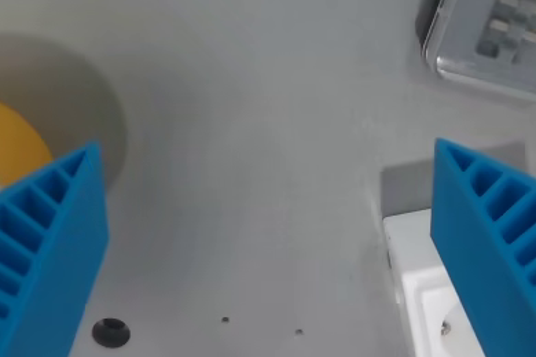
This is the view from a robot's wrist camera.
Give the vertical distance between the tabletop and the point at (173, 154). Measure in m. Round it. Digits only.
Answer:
0.00
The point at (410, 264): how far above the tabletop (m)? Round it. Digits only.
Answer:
0.04
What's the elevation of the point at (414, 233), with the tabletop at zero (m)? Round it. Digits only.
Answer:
0.02
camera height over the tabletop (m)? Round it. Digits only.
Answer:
0.32
